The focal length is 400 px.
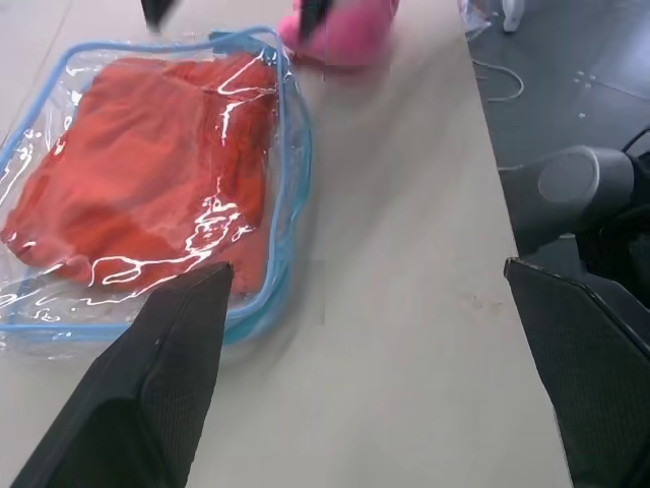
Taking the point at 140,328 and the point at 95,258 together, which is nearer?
the point at 140,328

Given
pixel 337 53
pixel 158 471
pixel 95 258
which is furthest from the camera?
pixel 337 53

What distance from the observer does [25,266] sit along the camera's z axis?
9.27 inches

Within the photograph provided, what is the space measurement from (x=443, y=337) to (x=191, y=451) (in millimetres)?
186

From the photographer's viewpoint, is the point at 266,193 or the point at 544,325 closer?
the point at 544,325

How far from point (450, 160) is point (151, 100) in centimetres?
21.4

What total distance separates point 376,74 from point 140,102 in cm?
18.7

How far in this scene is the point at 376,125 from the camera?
0.31 m

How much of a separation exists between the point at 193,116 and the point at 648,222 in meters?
0.40

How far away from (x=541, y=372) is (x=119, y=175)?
243mm

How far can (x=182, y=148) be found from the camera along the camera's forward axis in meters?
0.25

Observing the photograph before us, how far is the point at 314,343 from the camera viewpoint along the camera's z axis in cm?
23.4

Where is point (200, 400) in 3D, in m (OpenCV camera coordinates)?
(-0.023, 0.029, 0.075)

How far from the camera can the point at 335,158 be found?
0.962 feet

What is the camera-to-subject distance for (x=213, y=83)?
0.915 ft

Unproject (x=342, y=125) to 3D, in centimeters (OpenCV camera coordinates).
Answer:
(1.4, -9.3, 30.9)

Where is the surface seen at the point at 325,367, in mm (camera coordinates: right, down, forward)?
(0, 69, 228)

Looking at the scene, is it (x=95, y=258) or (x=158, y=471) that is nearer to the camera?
(x=158, y=471)

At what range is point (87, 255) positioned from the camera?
0.729ft

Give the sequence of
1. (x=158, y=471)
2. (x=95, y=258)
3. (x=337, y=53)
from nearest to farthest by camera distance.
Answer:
(x=158, y=471), (x=95, y=258), (x=337, y=53)

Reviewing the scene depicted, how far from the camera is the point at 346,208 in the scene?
10.77 inches

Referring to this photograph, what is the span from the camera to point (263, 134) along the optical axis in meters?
0.27

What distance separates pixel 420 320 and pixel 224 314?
0.541 feet
